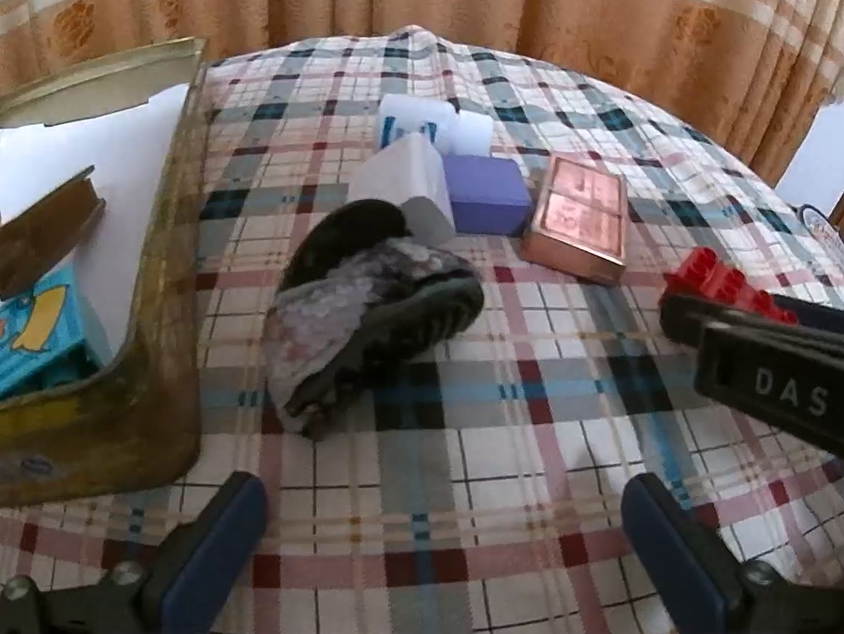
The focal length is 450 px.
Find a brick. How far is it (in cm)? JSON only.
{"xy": [720, 283], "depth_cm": 15.9}
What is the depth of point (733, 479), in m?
0.124
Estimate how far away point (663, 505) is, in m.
0.088
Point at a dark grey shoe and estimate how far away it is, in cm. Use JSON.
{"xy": [367, 311], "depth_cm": 11.8}
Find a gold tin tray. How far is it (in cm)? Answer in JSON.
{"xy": [154, 259], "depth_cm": 9.7}
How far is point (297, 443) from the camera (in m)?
0.123
